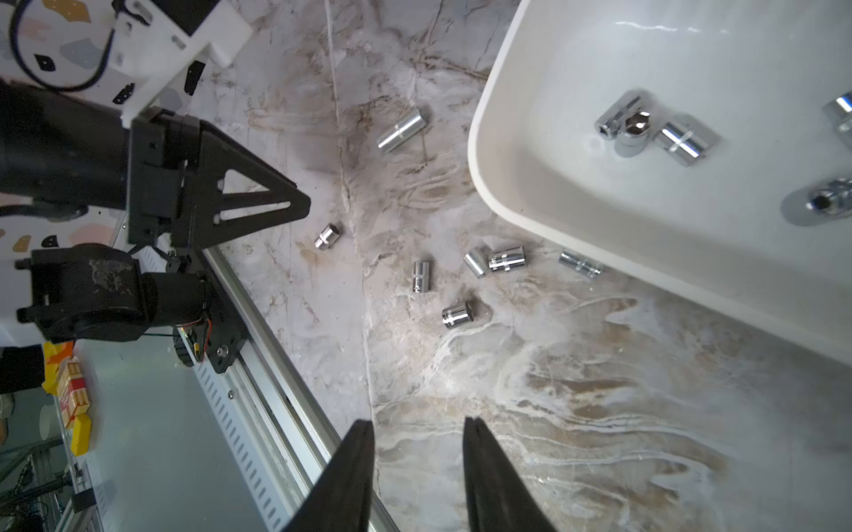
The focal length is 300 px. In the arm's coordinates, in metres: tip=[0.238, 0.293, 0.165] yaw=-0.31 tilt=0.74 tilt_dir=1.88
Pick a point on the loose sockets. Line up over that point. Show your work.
Loose sockets: at (506, 259)
Going straight down, the gripper lands at: (513, 359)
Offset right in the picture: about 0.000 m
Offset up in the picture: about 0.069 m
Picture right, in the arm's axes = (cos(yaw), sin(yaw)) = (cos(-0.31), sin(-0.31)) = (0.952, -0.305)
Picture up, in the arm's axes = (-sin(yaw), cos(yaw)) = (0.305, 0.952)
Move = offset right * picture right + offset up * picture up = 0.000 * (0.952, -0.305) + 0.069 * (0.305, 0.952) = (0.021, 0.066) m
New position = tip + move = (0.238, 0.293) + (0.021, 0.066) = (0.259, 0.359) m
Length of the move = sqrt(0.021^2 + 0.066^2) = 0.069 m
Lined up to begin with (within 0.02 m)? 0.069 >= 0.02, so no
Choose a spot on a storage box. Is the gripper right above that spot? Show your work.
Storage box: at (474, 152)
Going straight down, the gripper lands at: (513, 359)
Offset right in the picture: about -0.006 m
Offset up in the picture: about 0.123 m
Picture right, in the arm's axes = (cos(yaw), sin(yaw)) = (cos(-0.31), sin(-0.31)) = (0.952, -0.305)
Picture up, in the arm's axes = (-sin(yaw), cos(yaw)) = (0.305, 0.952)
Move = offset right * picture right + offset up * picture up = -0.006 * (0.952, -0.305) + 0.123 * (0.305, 0.952) = (0.032, 0.119) m
New position = tip + move = (0.238, 0.293) + (0.032, 0.119) = (0.270, 0.412) m
Length of the move = sqrt(0.032^2 + 0.119^2) = 0.123 m
Lined up (within 0.02 m)? 0.123 >= 0.02, so no
